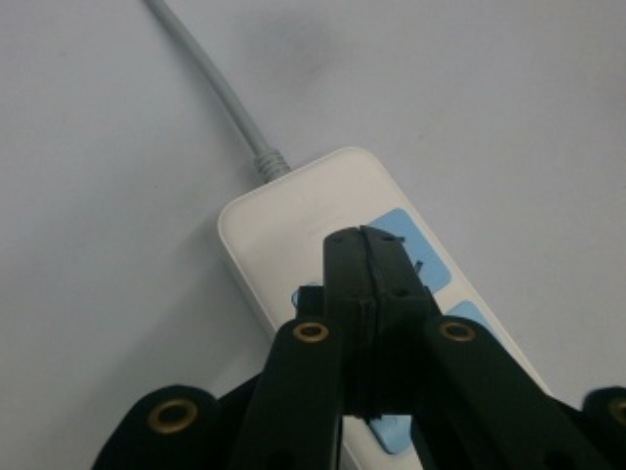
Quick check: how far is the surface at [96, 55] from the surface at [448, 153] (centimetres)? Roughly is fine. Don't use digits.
eighteen centimetres
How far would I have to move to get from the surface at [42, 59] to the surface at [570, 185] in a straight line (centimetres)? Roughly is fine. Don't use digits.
twenty-seven centimetres
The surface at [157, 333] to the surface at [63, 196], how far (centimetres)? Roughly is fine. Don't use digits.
seven centimetres
